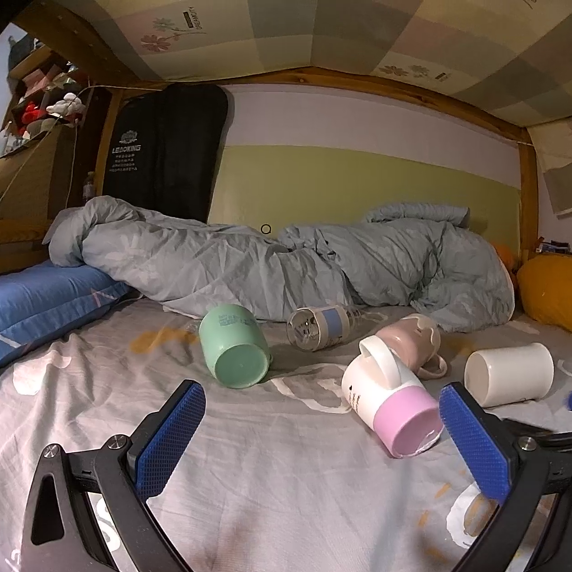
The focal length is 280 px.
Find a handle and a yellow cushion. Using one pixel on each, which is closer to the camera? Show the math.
Handle: pixel (372, 347), depth ≈ 25.5 cm
Yellow cushion: pixel (556, 296), depth ≈ 62.6 cm
Comparison: 25.5 < 62.6
Answer: handle
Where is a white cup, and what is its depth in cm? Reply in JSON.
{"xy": [508, 374], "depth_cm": 27.1}
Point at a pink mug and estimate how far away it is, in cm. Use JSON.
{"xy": [413, 338], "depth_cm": 36.8}
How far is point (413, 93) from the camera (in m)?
0.89
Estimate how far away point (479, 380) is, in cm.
29.4
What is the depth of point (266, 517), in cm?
14.4
